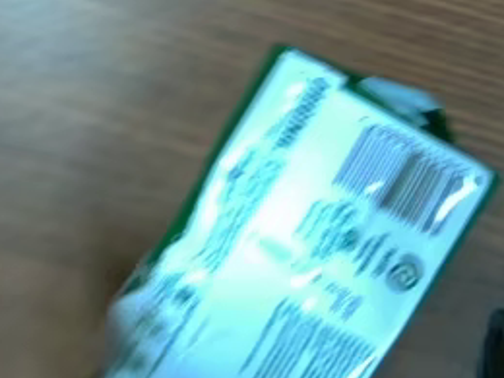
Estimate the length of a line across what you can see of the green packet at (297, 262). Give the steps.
Physical size ≈ 5.4 cm
Edge pixels: (191, 195), (402, 329)
Apparent size = √((402 - 191)² + (329 - 195)²) = 250 px
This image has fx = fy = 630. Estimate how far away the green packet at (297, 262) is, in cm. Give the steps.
Depth = focal length × physical size / apparent size = 630 × 5.4 / 250 = 13.6 cm
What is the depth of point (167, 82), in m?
0.159
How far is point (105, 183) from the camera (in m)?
0.162
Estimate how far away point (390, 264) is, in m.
0.134
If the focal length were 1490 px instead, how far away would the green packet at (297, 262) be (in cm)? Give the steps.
Depth = focal length × physical size / apparent size = 1490 × 5.4 / 250 = 32.2 cm
